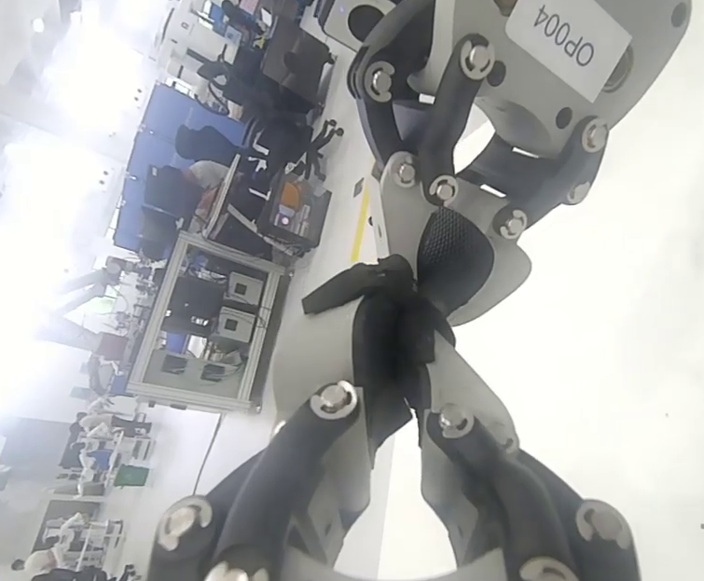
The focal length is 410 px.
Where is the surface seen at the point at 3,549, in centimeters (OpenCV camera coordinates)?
(-398.8, 303.5, 516.7)

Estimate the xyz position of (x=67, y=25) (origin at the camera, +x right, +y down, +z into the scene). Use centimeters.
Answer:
(-355.5, -334.4, 593.5)

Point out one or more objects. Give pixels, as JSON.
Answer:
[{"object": "black zip tie", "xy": [357, 286]}]

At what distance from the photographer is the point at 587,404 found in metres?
0.35

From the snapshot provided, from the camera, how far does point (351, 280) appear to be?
126 millimetres

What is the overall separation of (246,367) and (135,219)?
1.43m

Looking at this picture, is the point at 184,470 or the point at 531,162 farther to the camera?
the point at 184,470

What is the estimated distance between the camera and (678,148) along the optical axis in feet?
1.15

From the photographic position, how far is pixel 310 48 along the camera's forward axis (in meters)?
4.24

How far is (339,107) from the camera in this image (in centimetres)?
376.3

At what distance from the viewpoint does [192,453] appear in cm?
442.7

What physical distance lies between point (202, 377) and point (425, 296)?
3334mm

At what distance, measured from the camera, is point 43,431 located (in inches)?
225.88

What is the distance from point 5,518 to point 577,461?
278.02 inches

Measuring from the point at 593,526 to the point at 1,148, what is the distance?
746.7cm

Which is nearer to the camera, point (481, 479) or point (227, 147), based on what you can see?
point (481, 479)

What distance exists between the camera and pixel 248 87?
3.92 metres

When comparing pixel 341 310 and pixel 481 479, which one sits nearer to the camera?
pixel 481 479
